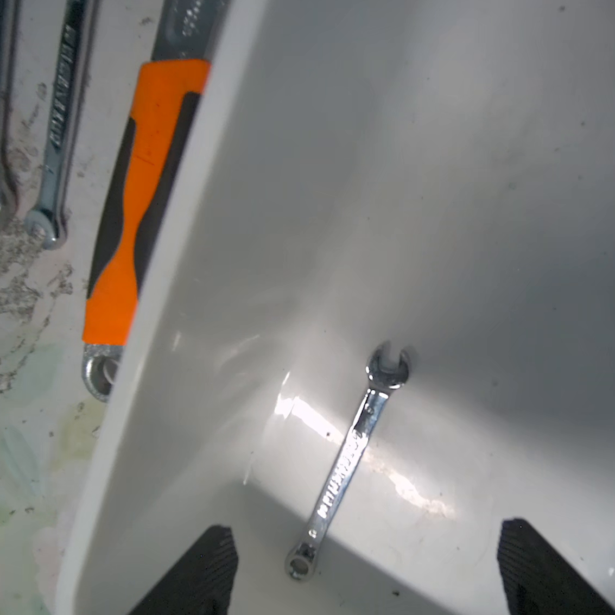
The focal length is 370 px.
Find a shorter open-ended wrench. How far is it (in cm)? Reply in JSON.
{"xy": [386, 378], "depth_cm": 12.7}
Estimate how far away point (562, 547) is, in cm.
13.0
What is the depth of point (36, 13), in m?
0.132
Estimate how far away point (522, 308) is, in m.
0.118
